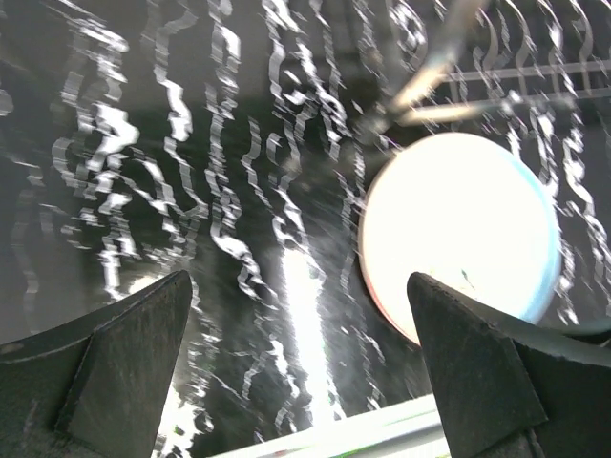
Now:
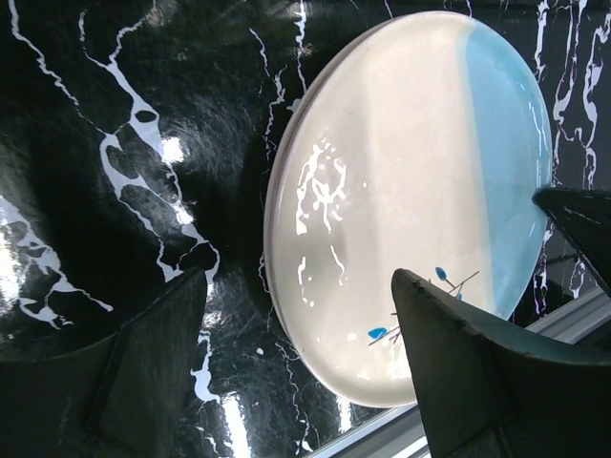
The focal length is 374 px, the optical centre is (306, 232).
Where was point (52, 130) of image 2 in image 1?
[261, 217]
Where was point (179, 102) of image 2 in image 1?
[307, 205]
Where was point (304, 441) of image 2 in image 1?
[375, 402]
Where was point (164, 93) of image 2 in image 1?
[301, 201]
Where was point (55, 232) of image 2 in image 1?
[258, 257]
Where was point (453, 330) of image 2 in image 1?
on the gripper
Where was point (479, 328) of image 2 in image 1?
on the gripper
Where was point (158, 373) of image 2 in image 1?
on the gripper
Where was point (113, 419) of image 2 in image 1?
on the gripper
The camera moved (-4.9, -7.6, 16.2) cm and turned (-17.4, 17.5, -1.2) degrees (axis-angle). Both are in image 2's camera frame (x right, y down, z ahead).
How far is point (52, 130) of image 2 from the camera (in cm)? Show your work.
Match in image 1: (261, 217)
Lens distortion: small
Corrected for the turn = (261, 217) rotated by (17.4, -17.5, 1.2) degrees = (130, 87)
Shift in x = 130 - 52 = 78 px
Pixels from centre = 130 - 306 = -176 px
Depth = (focal length * move right - pixels from centre * move ahead) / shift = (374 * (-4.9) - (-176) * 16.2) / 78 = (-1832.6 - (-2851.2)) / 78 = 1018.6 / 78 = 13.1 cm
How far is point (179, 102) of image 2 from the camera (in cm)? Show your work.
Match in image 1: (307, 205)
Lens distortion: small
Corrected for the turn = (307, 205) rotated by (17.4, -17.5, 1.2) degrees = (186, 78)
Shift in y = 78 - 102 = -24 px
Pixels from centre = 78 - 232 = -154 px
Depth = (focal length * move down - pixels from centre * move ahead) / shift = (374 * (-7.6) - (-154) * 16.2) / (-24) = (-2842.4 - (-2494.8)) / (-24) = -347.6 / (-24) = 14.5 cm
